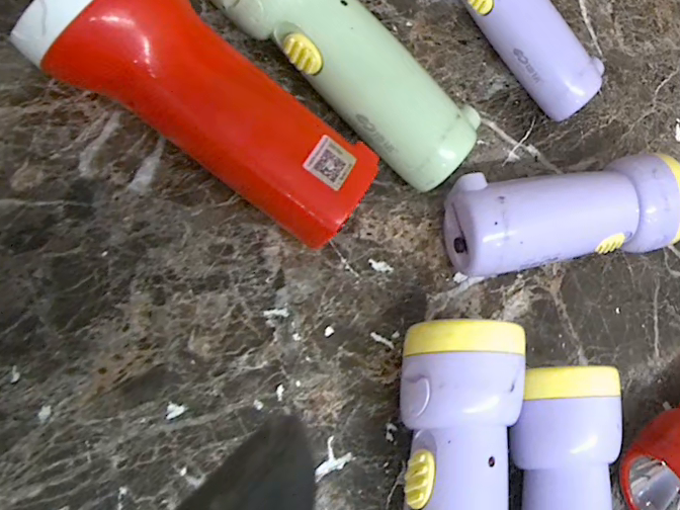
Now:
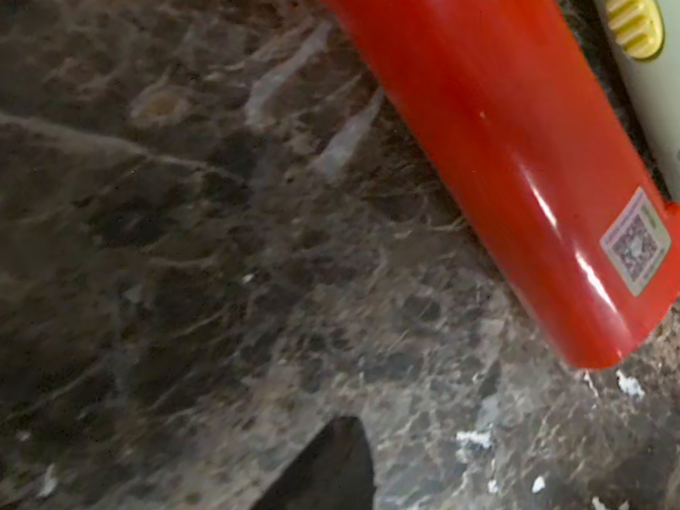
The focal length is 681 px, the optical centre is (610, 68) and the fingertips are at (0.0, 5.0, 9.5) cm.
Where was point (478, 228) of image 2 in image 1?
[246, 196]
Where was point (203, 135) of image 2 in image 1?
[57, 187]
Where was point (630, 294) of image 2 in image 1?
[333, 190]
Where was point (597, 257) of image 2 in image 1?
[301, 176]
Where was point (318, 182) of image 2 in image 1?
[134, 196]
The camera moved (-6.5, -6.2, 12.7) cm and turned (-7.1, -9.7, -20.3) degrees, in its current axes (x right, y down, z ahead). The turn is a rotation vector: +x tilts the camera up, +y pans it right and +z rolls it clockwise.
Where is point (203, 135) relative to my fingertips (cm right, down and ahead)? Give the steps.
Match in image 1: (57, 187)
Lens distortion: small
Corrected for the turn = (57, 187) rotated by (7.1, 9.7, 20.3) degrees = (232, -63)
Shift in y = -63 - 135 = -198 px
Pixels from centre = -63 - 68 = -131 px
Depth = (focal length × move down - pixels from centre × move ahead) / shift = (681 × (-6.2) - (-131) × 12.7) / (-198) = (-4222.2 - (-1663.7)) / (-198) = -2558.5 / (-198) = 12.9 cm
Right of the camera = (x - centre x) × depth / focal length = (203 - 610) × 12.9 / 681 = -7.7 cm
Down from the camera = (y - centre y) × depth / focal length = (135 - 68) × 12.9 / 681 = 1.3 cm
From the fingertips = (right, down, depth) - fingertips = (-7.7, 1.3, 12.9) - (0.0, 5.0, 9.5) = (-7.7, -3.7, 3.4) cm
Would closing now pinch that exact spot? no
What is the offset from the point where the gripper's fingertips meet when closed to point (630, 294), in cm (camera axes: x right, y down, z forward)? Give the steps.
Match in image 1: (333, 190)
Lens distortion: small
Corrected for the turn = (333, 190) rotated by (7.1, 9.7, 20.3) degrees = (450, 24)
Shift in y = 24 - 294 = -270 px
Pixels from centre = 24 - 68 = -44 px
Depth = (focal length × move down - pixels from centre × move ahead) / shift = (681 × (-6.2) - (-44) × 12.7) / (-270) = (-4222.2 - (-558.8)) / (-270) = -3663.4 / (-270) = 13.6 cm
Right of the camera ≈ 0.4 cm
Down from the camera ≈ 4.2 cm
From the fingertips = (right, down, depth) - fingertips = (0.4, 4.2, 13.6) - (0.0, 5.0, 9.5) = (0.4, -0.8, 4.1) cm
Would closing now pinch that exact spot? no
